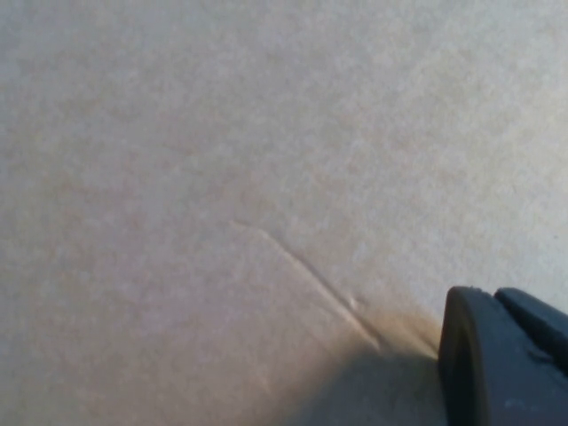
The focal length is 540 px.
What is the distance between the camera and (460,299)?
0.371 feet

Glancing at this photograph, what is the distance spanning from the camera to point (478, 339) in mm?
93

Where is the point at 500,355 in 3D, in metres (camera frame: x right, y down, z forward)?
(0.035, 0.022, 0.088)

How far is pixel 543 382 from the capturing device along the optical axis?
0.261ft

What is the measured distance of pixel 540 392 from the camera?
0.076 meters

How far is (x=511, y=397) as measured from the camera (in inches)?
2.96

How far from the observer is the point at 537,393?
0.076m

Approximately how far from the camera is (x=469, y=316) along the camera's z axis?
102 millimetres

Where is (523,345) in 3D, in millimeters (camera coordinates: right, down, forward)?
(40, 21, 91)

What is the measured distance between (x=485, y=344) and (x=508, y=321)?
11 millimetres

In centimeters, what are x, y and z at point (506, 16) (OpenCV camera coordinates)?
(6.8, -6.2, 16.7)

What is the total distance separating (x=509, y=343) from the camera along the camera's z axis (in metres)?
0.091

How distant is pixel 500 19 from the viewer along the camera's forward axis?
0.166m
